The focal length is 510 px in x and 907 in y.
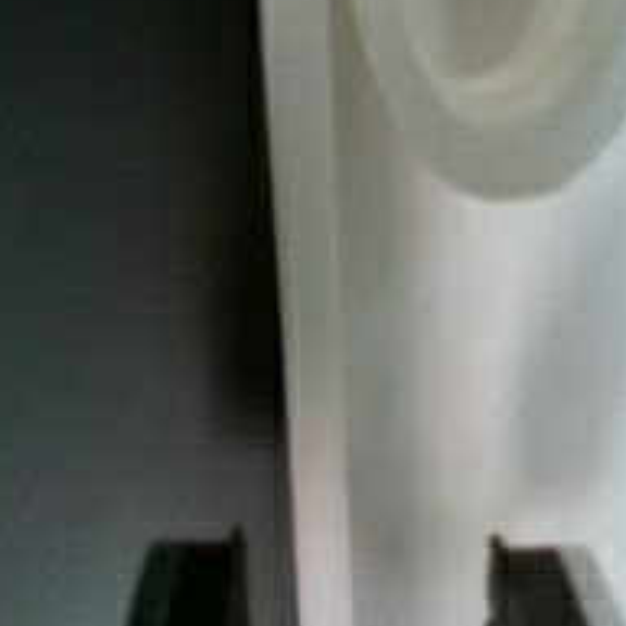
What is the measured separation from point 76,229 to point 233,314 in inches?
1.05

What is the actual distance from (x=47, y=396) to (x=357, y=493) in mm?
55

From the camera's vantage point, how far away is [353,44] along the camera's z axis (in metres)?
0.077

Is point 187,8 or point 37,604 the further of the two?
point 37,604

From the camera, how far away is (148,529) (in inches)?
3.84

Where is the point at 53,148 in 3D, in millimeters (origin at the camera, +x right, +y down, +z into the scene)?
(-42, -15, 84)

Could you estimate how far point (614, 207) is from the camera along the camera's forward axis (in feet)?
0.263

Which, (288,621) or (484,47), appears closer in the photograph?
(484,47)

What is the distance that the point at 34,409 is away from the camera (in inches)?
3.68

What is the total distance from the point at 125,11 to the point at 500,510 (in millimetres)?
78

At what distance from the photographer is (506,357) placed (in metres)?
0.085

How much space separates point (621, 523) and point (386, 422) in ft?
0.144

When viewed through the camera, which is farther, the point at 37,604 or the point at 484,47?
the point at 37,604

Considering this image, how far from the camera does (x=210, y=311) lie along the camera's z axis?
8.9 cm

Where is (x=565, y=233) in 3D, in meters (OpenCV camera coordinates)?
(0.040, -0.007, 0.081)

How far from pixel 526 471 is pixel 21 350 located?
0.089 metres

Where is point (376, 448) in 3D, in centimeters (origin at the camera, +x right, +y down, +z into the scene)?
(1.1, 1.3, 8.9)

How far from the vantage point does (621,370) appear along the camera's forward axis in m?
0.085

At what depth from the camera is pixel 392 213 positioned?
0.267ft

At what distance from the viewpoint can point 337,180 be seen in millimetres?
81
